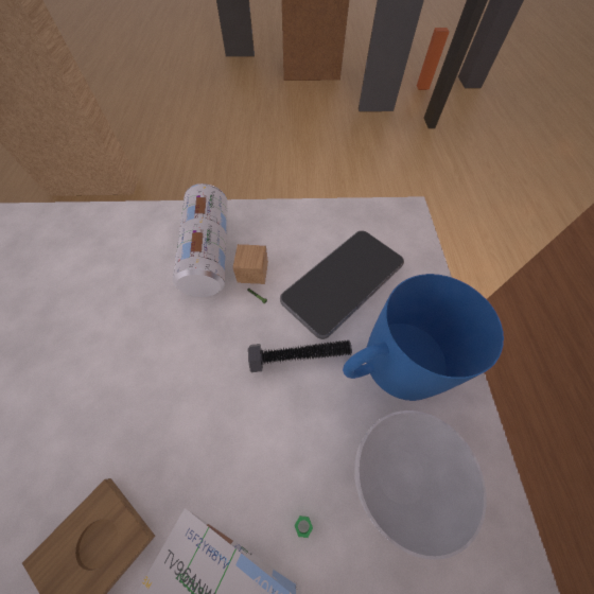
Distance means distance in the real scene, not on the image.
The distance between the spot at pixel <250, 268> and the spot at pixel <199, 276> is 5.4 centimeters.
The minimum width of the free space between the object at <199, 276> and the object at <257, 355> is 7.3 centimeters.
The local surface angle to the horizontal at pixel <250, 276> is 90°.
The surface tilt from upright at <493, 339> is 0°.
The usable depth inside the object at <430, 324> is 8.9 centimeters.
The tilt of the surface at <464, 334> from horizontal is 88°.
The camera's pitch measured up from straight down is 30°.
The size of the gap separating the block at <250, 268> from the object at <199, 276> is 1.0 centimeters.
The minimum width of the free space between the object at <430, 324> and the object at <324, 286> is 3.0 centimeters.
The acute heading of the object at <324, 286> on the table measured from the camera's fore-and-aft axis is 45°.
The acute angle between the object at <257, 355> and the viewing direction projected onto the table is 83°.
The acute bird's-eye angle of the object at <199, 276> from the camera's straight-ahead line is 6°.
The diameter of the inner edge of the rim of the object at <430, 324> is 8.6 centimeters.
